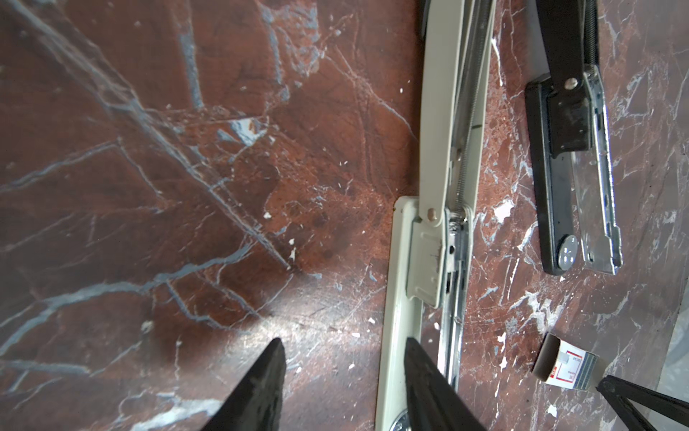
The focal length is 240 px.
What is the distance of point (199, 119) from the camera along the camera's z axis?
0.291 ft

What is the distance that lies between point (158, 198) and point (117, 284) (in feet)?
0.10

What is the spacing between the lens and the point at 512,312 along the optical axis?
19.8 centimetres

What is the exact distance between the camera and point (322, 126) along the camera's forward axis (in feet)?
0.36

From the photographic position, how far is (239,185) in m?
0.10

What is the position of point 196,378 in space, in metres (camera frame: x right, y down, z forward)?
(-0.062, 0.064, 0.101)

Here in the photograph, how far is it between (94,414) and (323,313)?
3.55 inches

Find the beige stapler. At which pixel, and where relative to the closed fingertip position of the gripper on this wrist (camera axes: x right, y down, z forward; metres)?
[424,254], offset (0.042, -0.032, 0.028)

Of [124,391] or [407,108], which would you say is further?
[407,108]

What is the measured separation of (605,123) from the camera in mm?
154

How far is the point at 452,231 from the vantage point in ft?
0.38

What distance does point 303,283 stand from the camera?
0.12 m

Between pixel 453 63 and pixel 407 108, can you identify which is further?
pixel 407 108

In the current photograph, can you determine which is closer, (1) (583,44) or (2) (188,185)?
(2) (188,185)

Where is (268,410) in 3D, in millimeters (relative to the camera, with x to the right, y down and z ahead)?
(-24, 60, 80)

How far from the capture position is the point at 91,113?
7.6 centimetres

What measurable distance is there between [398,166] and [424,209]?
0.086 feet

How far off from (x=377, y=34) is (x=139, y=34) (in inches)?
3.65
